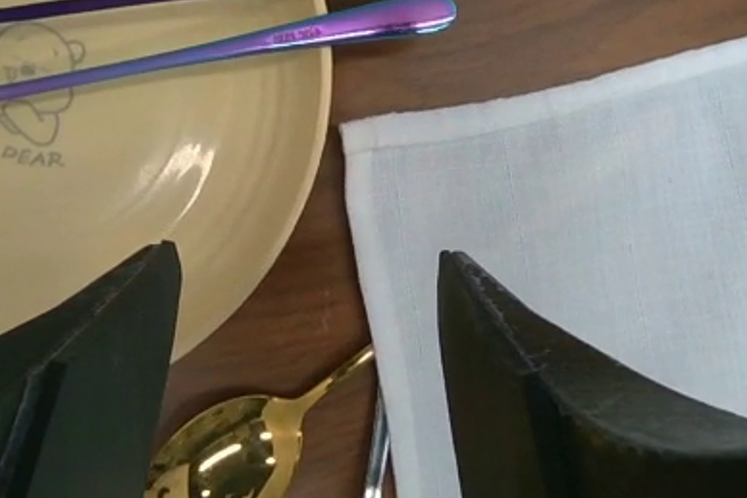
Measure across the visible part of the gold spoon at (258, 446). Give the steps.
Actual span ≈ 3.2 cm
Opposite edges: (216, 404), (291, 479)
Span in pixels = sqrt((291 - 216)^2 + (479 - 404)^2) = 106 px
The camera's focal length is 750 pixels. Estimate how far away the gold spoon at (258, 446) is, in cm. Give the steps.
Depth = focal length * actual span / span in pixels = 750 * 3.2 / 106 = 22.6 cm
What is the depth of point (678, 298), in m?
0.248
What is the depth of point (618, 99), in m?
0.250
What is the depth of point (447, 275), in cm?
13.5
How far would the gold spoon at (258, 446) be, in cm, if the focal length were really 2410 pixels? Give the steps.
Depth = focal length * actual span / span in pixels = 2410 * 3.2 / 106 = 72.8 cm
